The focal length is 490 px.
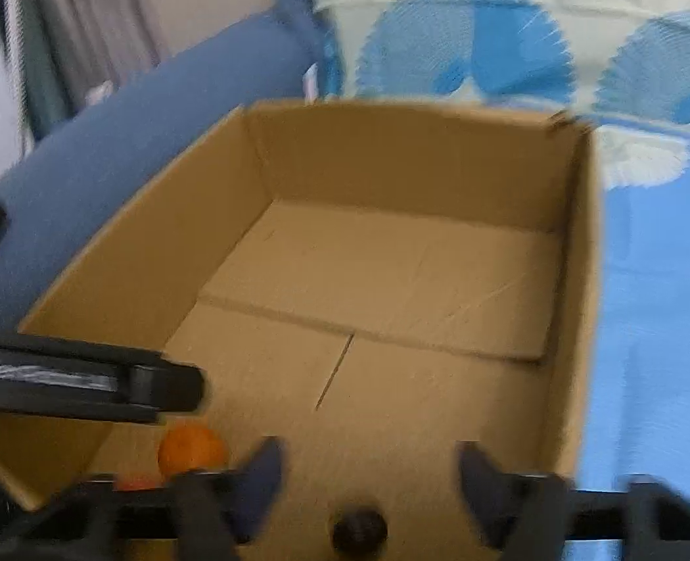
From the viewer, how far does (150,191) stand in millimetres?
321

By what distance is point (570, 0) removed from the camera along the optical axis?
44.6 centimetres

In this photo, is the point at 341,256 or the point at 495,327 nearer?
the point at 495,327

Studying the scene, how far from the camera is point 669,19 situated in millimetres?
403

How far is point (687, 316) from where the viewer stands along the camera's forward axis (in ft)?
0.997

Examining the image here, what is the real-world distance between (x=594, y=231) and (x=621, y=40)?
39.3 cm

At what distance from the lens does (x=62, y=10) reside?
0.611m

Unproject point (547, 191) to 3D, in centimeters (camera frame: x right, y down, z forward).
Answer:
(14.6, -6.8, 33.5)

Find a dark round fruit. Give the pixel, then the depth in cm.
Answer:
(360, 533), 20.8 cm

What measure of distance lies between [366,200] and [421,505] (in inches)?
10.19

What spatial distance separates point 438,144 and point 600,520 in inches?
12.42

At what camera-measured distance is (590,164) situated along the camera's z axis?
0.833 ft

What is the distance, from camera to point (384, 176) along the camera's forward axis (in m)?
0.391

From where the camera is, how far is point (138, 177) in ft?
1.211

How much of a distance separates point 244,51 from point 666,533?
1.904 feet

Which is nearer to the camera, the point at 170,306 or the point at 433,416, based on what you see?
the point at 433,416

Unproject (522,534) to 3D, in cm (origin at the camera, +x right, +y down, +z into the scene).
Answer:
(2.8, 4.0, 6.6)

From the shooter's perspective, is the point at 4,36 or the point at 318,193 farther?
the point at 4,36
